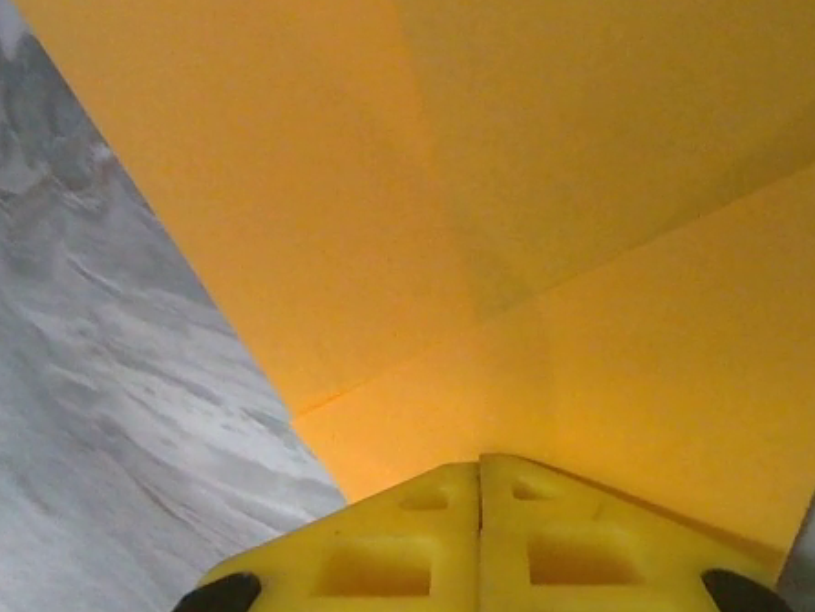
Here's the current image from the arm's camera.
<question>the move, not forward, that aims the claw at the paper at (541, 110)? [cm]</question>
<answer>right 0.6 cm / up 5.2 cm</answer>
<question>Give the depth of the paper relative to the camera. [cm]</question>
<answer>7.1 cm</answer>
